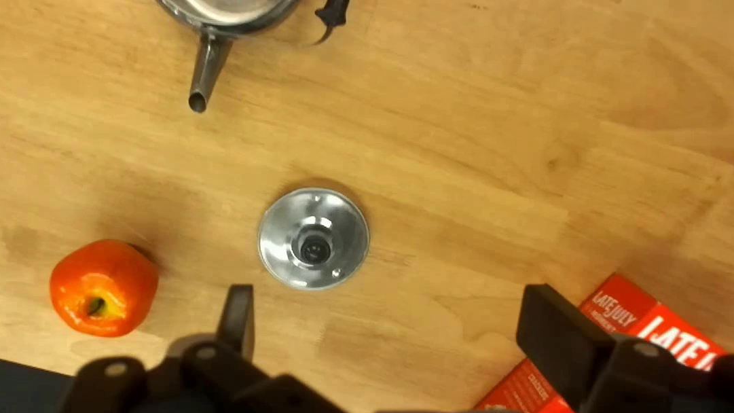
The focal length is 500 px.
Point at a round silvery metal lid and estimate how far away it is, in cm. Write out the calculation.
Location: (313, 236)
Opposite edges: (259, 238), (369, 238)
Apparent span = 369 - 259 = 110 px
Physical span ≈ 9.4 cm
Depth = focal length * physical span / apparent span = 500 * 9.4 / 110 = 42.7 cm
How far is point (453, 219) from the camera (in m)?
0.429
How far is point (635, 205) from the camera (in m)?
0.424
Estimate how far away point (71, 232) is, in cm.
43.6
